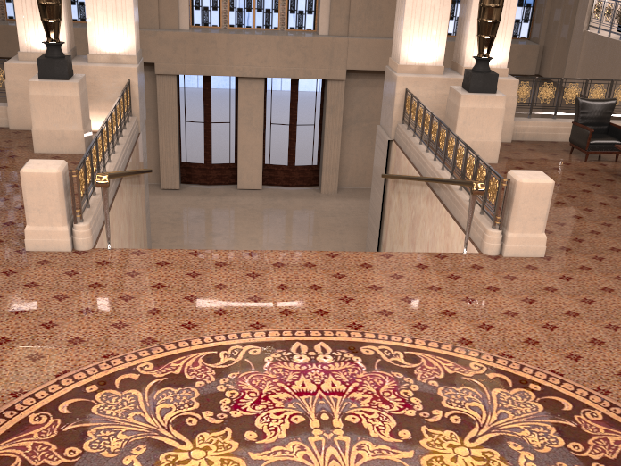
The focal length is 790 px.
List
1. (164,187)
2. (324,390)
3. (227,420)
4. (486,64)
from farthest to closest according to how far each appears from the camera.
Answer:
(164,187)
(486,64)
(324,390)
(227,420)

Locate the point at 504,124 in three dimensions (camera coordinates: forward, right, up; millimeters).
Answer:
(13117, 3104, 1697)

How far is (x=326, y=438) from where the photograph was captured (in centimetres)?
505

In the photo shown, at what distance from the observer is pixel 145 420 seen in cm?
513

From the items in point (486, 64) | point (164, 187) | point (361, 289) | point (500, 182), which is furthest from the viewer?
point (164, 187)

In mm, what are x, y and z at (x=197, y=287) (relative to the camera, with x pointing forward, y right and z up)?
(7218, -1037, -494)

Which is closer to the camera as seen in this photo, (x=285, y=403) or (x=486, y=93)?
(x=285, y=403)

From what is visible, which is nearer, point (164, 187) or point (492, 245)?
point (492, 245)

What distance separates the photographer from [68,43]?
12478 mm

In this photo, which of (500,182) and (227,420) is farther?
(500,182)

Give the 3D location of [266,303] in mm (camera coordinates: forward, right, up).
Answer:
(6949, -391, -625)

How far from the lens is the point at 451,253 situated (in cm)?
835

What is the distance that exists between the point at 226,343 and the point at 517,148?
8.00m

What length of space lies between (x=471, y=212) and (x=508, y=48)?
5.68 m

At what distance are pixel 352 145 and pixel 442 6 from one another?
8004 millimetres

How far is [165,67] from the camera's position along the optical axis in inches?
741

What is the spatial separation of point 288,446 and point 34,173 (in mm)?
4114

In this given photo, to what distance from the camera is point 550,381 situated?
5.92m

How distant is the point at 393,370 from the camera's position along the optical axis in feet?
19.5

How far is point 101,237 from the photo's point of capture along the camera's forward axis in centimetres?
838

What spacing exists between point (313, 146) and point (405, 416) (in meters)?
15.4

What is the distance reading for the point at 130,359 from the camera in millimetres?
5909

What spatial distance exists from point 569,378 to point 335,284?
7.77 ft
